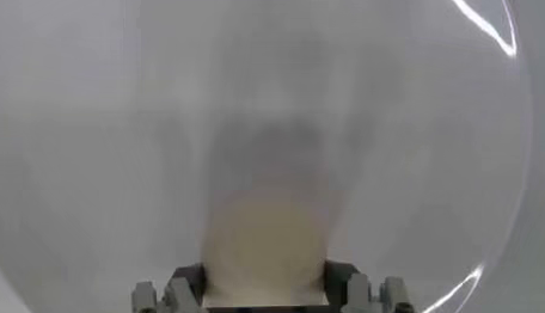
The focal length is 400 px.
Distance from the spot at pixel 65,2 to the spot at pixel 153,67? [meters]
0.055

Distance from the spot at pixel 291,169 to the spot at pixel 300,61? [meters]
0.065

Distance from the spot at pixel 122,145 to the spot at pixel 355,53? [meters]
0.151

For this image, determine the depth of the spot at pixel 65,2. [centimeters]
21.2

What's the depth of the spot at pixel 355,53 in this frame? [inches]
9.8

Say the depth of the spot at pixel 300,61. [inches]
9.7

